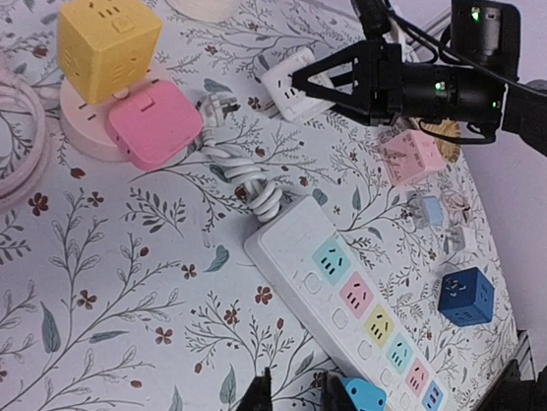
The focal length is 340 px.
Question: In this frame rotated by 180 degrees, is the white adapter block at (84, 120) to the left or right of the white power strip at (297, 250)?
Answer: Right.

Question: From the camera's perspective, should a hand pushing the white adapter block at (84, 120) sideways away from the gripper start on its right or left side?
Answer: Right.

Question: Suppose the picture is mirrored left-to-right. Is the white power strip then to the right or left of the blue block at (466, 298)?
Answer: Right.

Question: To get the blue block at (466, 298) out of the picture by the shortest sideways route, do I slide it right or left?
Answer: Right.

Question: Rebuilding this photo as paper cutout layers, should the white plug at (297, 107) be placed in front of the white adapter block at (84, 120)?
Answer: No.

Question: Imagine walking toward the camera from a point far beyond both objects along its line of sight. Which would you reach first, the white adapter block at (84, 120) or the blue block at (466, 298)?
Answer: The blue block.

